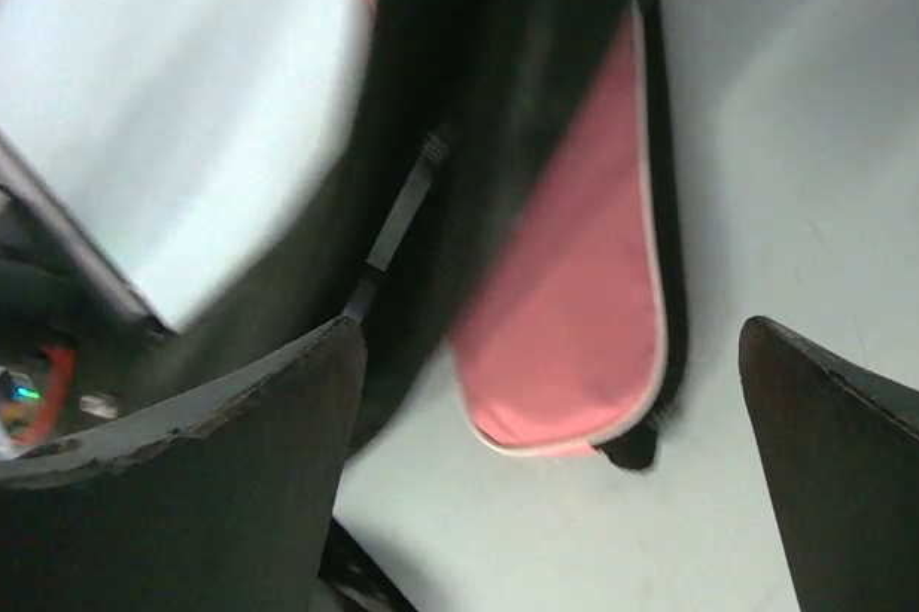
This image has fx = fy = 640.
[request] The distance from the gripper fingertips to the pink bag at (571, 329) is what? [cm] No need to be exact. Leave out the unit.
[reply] 11
